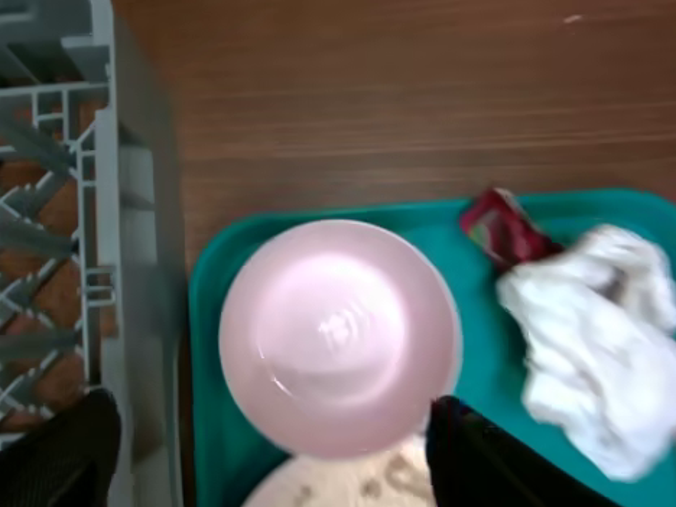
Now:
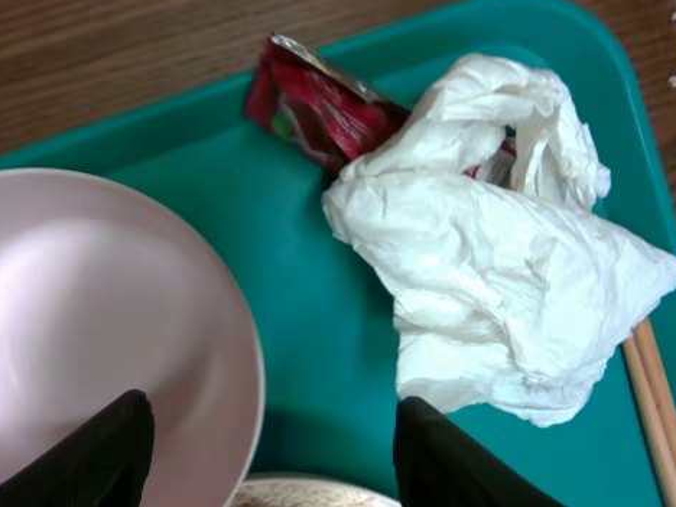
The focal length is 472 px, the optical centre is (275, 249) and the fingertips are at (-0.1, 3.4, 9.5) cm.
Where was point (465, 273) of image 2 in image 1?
[580, 345]
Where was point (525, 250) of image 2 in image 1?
[621, 342]
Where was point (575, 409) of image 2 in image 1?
[633, 469]
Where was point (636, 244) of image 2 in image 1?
out of view
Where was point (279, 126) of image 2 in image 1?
[474, 234]
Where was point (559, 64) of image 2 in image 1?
[663, 241]
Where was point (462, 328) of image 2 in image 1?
[572, 379]
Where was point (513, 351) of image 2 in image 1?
[602, 401]
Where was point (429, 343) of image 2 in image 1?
[551, 380]
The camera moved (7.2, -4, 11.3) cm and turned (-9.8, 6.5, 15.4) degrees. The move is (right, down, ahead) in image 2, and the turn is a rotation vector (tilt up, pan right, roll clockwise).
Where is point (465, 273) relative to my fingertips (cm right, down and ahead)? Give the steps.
Same point in image 1: (580, 345)
Lens distortion: small
Without the rotation = (580, 345) rotated by (9.8, -6.5, -15.4) degrees = (511, 189)
Parallax in y = 189 − 273 = -84 px
Pixels from centre = 189 − 249 = -60 px
Depth = (focal length × move down − pixels from centre × move ahead) ÷ parallax = (472 × (-4) − (-60) × 11.3) ÷ (-84) = (-1888 − (-678)) ÷ (-84) = -1210 ÷ (-84) = 14.4 cm
Right of the camera = (x − centre x) × depth ÷ focal length = (465 − 275) × 14.4 ÷ 472 = 5.8 cm
Down from the camera = (y − centre y) × depth ÷ focal length = (273 − 249) × 14.4 ÷ 472 = 0.7 cm
From the fingertips = (right, down, depth) − fingertips = (5.8, 0.7, 14.4) − (-0.1, 3.4, 9.5) = (5.9, -2.7, 4.9) cm
Is that point where the fingertips would close? no
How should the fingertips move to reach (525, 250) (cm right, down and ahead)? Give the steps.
Same point in image 1: (621, 342)
Lens distortion: small
Without the rotation = (621, 342) rotated by (9.8, -6.5, -15.4) degrees = (545, 176)
Parallax in y = 176 − 250 = -74 px
Pixels from centre = 176 − 249 = -73 px
Depth = (focal length × move down − pixels from centre × move ahead) ÷ parallax = (472 × (-4) − (-73) × 11.3) ÷ (-74) = (-1888 − (-824.9)) ÷ (-74) = -1063.1 ÷ (-74) = 14.4 cm
Right of the camera = (x − centre x) × depth ÷ focal length = (525 − 275) × 14.4 ÷ 472 = 7.6 cm
Down from the camera = (y − centre y) × depth ÷ focal length = (250 − 249) × 14.4 ÷ 472 = 0.0 cm
From the fingertips = (right, down, depth) − fingertips = (7.6, 0.0, 14.4) − (-0.1, 3.4, 9.5) = (7.7, -3.4, 4.9) cm
Is that point where the fingertips would close? no
